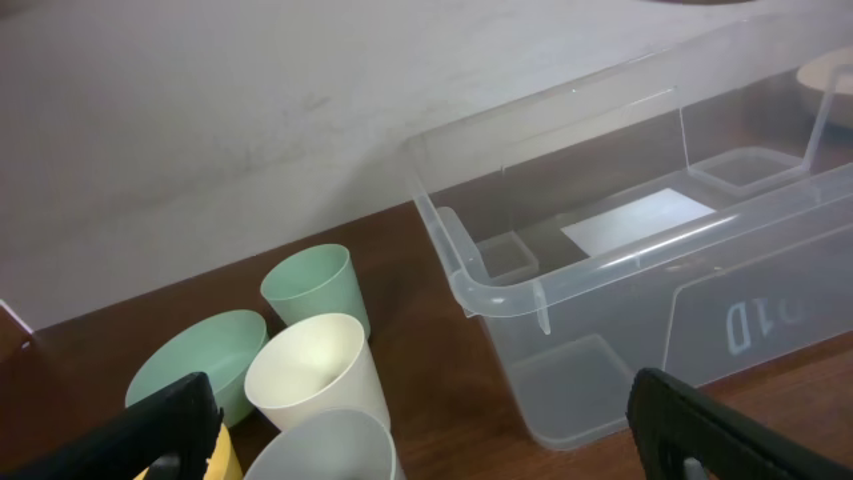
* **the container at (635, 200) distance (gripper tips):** 16.7 inches
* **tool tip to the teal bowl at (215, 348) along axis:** 10.0 inches
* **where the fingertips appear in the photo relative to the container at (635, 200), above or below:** below
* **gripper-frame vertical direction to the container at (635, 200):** down
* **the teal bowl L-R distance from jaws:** left: 8.1 inches
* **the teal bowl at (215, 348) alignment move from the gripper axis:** left: 8.1 inches / down: 8.0 inches
